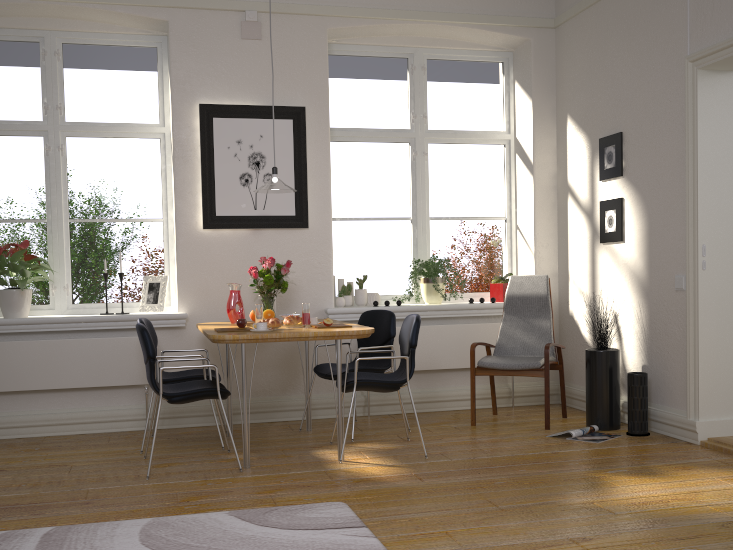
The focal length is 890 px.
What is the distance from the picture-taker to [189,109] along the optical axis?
624 centimetres

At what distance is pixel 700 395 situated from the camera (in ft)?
16.8

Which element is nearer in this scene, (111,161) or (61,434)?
(61,434)

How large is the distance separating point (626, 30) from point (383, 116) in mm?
1967

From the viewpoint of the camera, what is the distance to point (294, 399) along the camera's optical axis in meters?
6.38

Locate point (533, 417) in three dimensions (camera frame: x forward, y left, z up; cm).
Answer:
(625, -119, -102)

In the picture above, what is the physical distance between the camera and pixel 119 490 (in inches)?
172

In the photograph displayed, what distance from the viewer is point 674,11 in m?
5.34

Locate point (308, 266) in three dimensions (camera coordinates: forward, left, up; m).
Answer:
(6.43, 0.42, 0.06)

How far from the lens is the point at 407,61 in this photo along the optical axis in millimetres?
7043

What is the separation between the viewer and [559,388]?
683 cm

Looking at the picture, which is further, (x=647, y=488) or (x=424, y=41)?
(x=424, y=41)

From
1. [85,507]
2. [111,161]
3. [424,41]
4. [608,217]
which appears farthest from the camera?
[424,41]

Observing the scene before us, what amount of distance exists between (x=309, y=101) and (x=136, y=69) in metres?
1.29

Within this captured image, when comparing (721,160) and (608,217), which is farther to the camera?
(608,217)

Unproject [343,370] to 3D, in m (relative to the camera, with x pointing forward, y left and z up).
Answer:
(5.77, 0.15, -0.63)

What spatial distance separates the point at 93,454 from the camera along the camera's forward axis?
209 inches

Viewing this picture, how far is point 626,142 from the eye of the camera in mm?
5890

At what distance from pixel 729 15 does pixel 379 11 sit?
2579 millimetres

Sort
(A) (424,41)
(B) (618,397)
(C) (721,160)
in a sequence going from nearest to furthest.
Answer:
(C) (721,160) < (B) (618,397) < (A) (424,41)

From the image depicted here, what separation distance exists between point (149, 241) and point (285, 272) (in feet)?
4.47

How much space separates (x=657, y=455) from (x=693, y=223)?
54.0 inches

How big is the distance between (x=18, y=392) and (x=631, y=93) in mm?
4520
